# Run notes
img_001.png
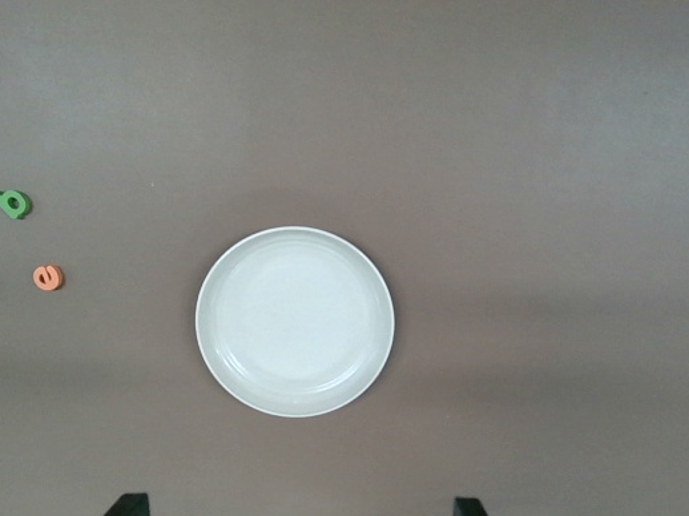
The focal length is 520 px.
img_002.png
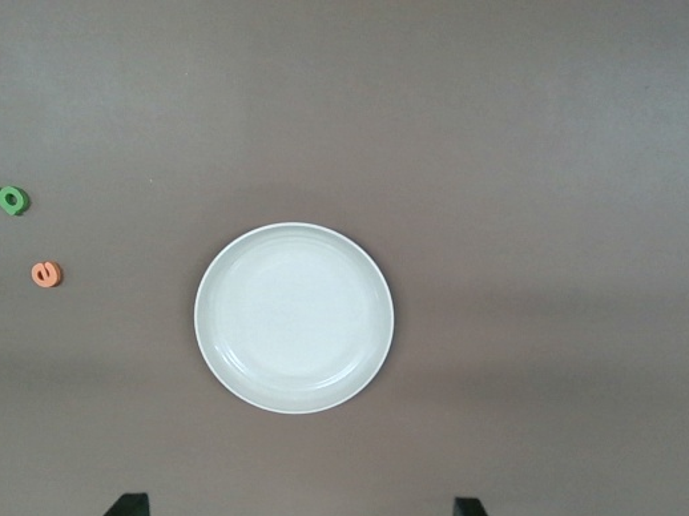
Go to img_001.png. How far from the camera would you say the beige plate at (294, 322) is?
53.6 centimetres

